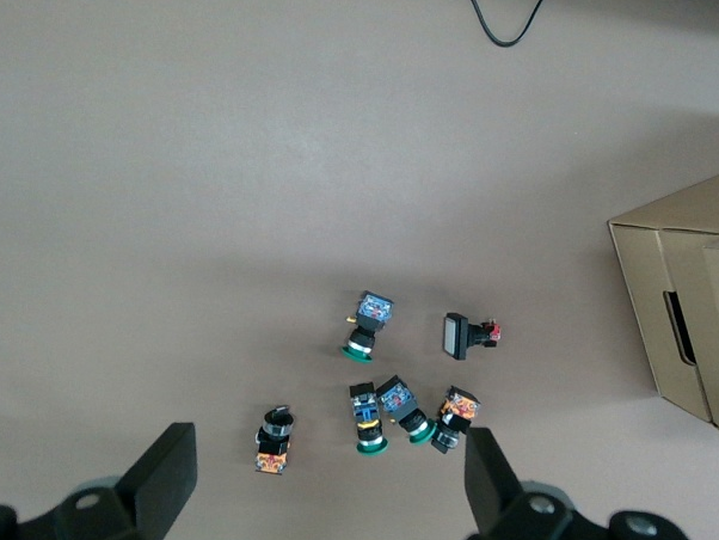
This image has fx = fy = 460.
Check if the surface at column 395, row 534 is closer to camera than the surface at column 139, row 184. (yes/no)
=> no
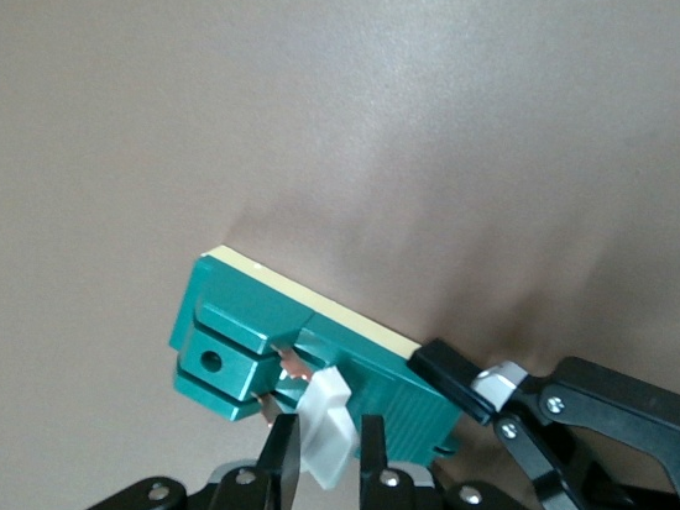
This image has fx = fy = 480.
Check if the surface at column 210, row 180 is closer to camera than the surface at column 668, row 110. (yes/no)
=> no
